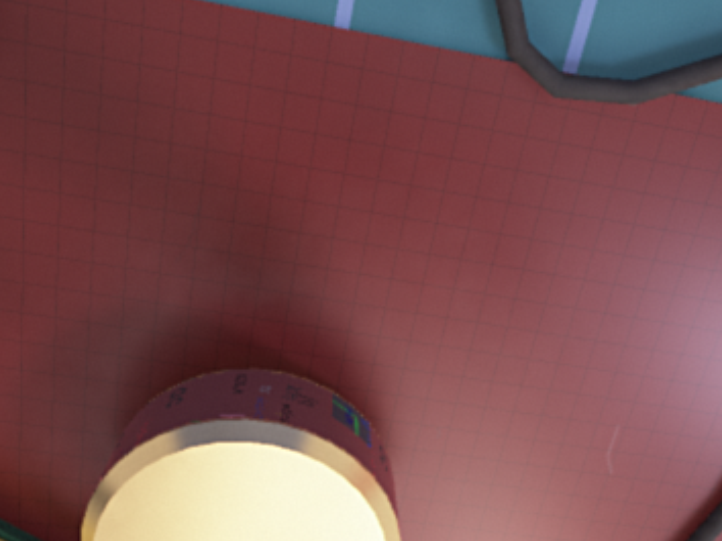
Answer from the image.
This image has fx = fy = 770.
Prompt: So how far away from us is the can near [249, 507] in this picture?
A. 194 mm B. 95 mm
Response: A.

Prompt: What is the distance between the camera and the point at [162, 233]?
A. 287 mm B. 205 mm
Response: B.

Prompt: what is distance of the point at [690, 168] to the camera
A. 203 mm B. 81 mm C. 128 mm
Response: A.

